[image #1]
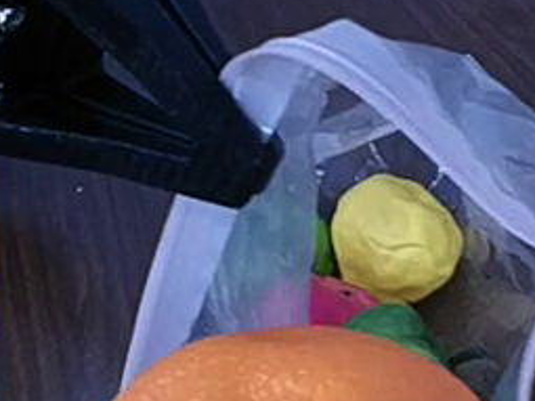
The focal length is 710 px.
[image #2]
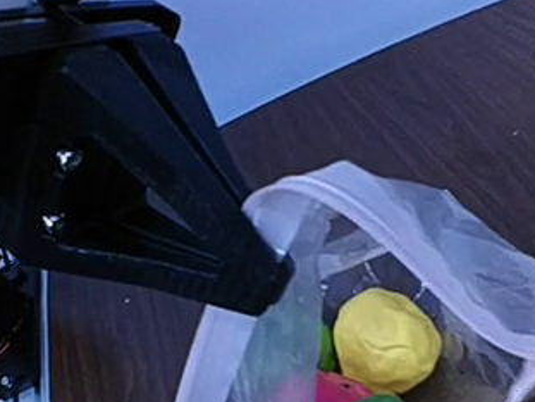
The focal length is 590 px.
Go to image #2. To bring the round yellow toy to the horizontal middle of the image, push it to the left.
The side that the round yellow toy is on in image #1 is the right.
